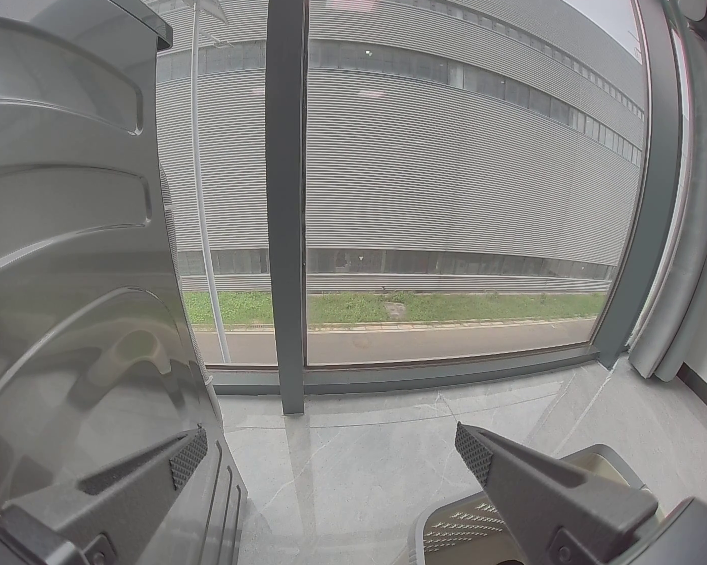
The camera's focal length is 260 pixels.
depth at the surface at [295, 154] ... 45.9 centimeters
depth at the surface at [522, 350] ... 99.7 centimeters
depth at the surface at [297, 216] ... 50.8 centimeters
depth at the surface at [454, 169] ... 66.6 centimeters
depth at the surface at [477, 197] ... 70.7 centimeters
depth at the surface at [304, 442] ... 62.1 centimeters
